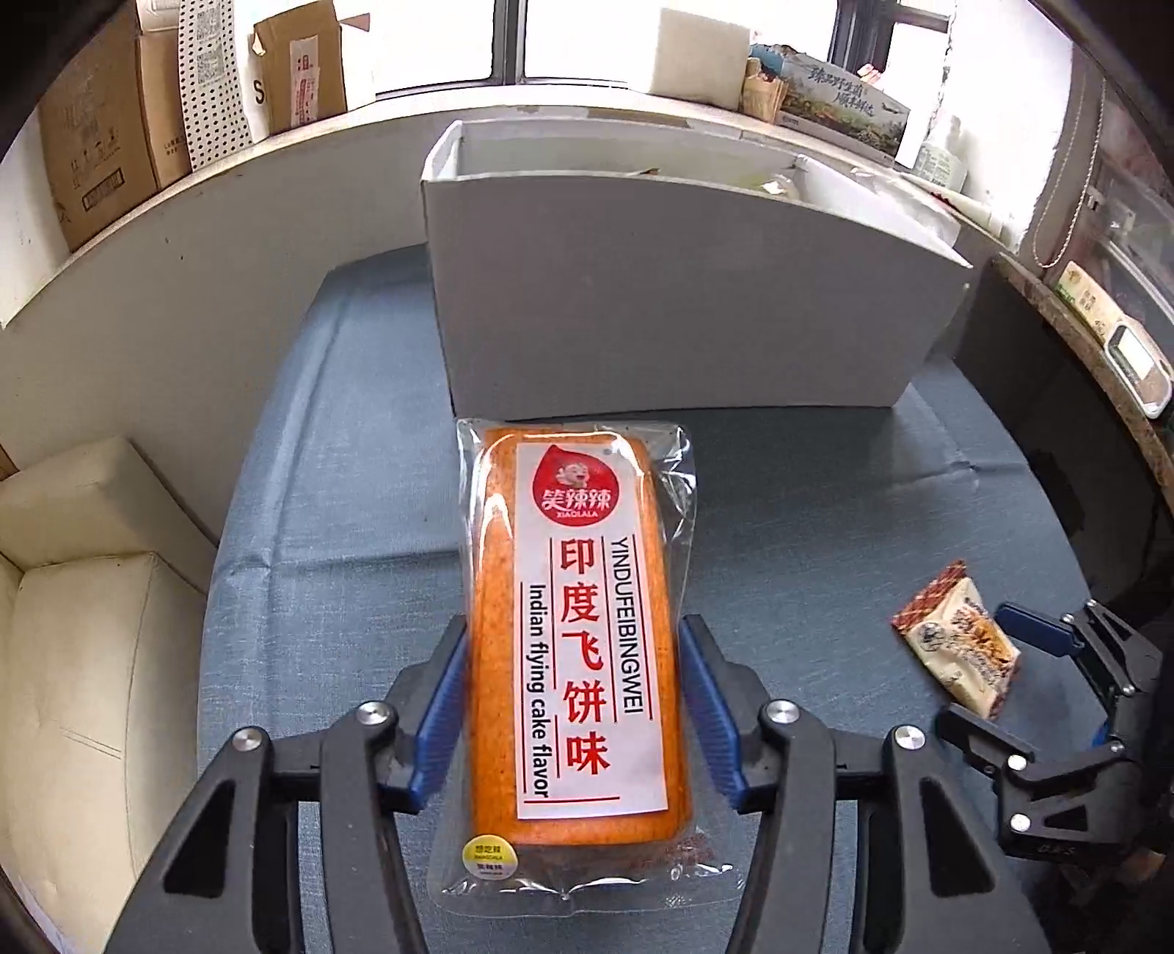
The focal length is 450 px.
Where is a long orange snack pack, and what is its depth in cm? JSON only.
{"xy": [577, 753], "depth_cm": 9.7}
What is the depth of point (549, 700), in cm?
10.4
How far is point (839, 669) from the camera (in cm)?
15.5
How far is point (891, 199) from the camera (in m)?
0.258
